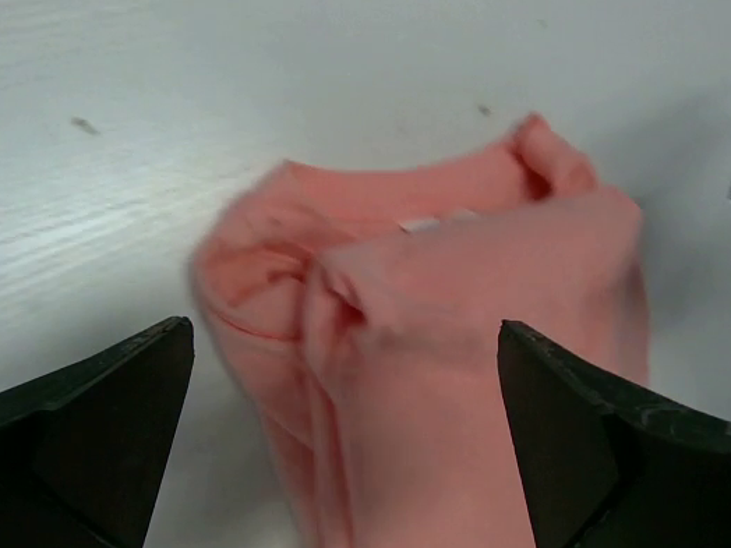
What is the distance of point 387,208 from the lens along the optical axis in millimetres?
281

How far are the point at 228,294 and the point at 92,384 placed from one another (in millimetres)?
141

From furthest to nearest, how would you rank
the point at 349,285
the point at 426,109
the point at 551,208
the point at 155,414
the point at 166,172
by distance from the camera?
the point at 426,109, the point at 551,208, the point at 166,172, the point at 349,285, the point at 155,414

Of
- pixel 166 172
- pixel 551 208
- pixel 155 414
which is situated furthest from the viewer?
pixel 551 208

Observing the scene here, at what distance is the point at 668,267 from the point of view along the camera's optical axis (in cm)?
37.4

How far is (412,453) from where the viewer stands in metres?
0.22

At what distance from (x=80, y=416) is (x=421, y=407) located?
0.503ft

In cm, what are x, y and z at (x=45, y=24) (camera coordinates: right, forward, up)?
(-13.0, 21.8, 10.1)

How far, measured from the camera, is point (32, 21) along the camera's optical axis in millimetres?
217

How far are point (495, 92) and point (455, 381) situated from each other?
0.17 metres

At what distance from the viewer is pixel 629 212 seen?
0.914 ft

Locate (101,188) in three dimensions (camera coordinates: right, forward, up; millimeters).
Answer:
(-111, 227, 36)

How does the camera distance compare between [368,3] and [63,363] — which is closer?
[63,363]

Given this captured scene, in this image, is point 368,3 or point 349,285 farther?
point 368,3

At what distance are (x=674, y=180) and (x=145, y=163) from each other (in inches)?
13.38

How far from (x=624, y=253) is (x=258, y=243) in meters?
0.18

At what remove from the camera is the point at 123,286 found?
0.759 ft

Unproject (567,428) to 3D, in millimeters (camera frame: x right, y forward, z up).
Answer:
(36, 98, -28)

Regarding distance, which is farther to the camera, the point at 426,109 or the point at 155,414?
the point at 426,109

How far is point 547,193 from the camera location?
307mm

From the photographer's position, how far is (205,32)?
0.24 metres

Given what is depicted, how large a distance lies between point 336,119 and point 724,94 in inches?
12.28

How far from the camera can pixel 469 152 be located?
0.30 metres
